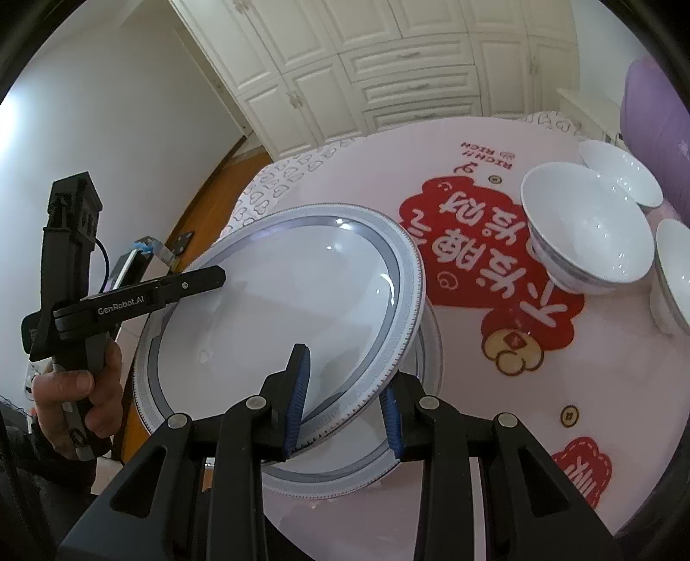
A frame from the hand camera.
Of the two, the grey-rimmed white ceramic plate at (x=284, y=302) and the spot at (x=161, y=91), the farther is the spot at (x=161, y=91).
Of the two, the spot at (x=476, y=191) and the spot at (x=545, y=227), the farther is the spot at (x=476, y=191).
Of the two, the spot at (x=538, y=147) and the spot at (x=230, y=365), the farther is the spot at (x=538, y=147).
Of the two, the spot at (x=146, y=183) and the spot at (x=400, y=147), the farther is the spot at (x=146, y=183).
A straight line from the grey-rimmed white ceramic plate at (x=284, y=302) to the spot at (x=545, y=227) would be 210 mm long.
